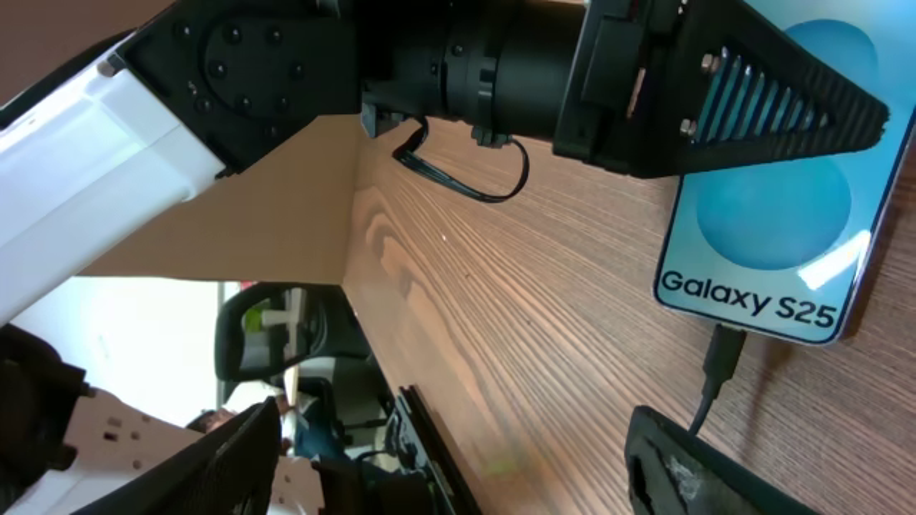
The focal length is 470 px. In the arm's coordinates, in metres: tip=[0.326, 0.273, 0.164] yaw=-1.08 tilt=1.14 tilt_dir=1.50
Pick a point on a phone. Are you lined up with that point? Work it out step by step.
Phone: pixel (775, 226)
Where the gripper would land if it went straight down: (853, 366)
Offset right in the image ≈ -0.019 m
Offset up in the image ≈ 0.056 m
Image right, in the arm's axes = (cos(yaw), sin(yaw)) = (cos(-1.08), sin(-1.08)) = (0.471, -0.882)
Image up, in the arm's axes = (-sin(yaw), cos(yaw)) = (0.882, 0.471)
Move = offset right × image right + offset up × image up = -0.019 × (0.471, -0.882) + 0.056 × (0.882, 0.471) = (0.040, 0.043) m
New position = tip + move = (0.326, 0.273) + (0.040, 0.043) = (0.366, 0.316) m
Distance to move = √(0.040² + 0.043²) = 0.059 m
Lined up (within 0.02 m)? 0.059 ≥ 0.02, so no
